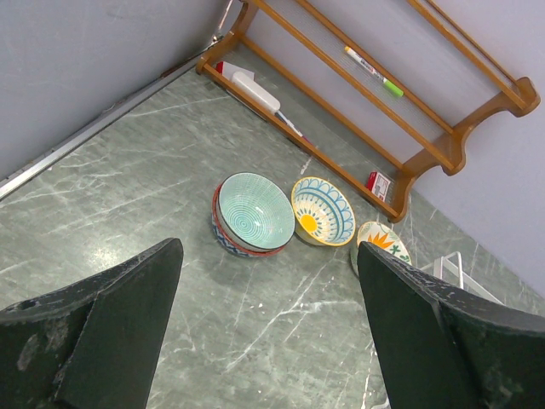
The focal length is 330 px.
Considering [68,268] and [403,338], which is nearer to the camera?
[403,338]

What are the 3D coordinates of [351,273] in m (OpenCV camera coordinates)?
(0.134, 0.111, 0.559)

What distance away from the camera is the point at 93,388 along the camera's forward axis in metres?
0.080

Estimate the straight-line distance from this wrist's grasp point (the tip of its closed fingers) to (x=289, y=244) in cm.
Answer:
37.4

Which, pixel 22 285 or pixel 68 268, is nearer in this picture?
pixel 22 285

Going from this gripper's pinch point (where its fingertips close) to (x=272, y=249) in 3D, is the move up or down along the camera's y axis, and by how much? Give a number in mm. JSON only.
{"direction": "down", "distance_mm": 33}

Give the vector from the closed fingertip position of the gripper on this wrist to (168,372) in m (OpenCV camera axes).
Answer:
(-0.110, 0.156, 0.199)

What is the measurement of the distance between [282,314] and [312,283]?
79 millimetres

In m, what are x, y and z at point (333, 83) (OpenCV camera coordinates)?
(0.135, -0.270, 0.725)

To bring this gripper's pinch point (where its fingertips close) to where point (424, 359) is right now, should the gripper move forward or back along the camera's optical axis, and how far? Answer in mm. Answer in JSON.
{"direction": "back", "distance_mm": 65}

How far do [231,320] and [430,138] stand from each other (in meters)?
0.567

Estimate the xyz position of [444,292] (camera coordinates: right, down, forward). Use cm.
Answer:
(4.6, 2.3, 8.8)

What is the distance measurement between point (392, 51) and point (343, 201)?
0.323 metres

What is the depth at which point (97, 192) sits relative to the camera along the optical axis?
1.331 feet

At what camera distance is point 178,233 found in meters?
0.434

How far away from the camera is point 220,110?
59.3cm

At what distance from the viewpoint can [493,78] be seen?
1.736 ft

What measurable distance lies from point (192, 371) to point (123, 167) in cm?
26.8

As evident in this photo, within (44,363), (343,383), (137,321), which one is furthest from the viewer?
(343,383)

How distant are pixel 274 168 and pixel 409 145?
1.165 ft

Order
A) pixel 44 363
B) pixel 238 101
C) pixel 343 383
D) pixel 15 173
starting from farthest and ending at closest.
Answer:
pixel 238 101 → pixel 343 383 → pixel 15 173 → pixel 44 363

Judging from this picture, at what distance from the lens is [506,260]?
0.852m

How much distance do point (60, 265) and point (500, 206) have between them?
86.3 cm

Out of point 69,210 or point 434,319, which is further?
point 69,210

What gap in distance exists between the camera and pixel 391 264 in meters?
0.112

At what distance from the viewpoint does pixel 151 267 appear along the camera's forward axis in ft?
0.377

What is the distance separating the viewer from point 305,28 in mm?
645
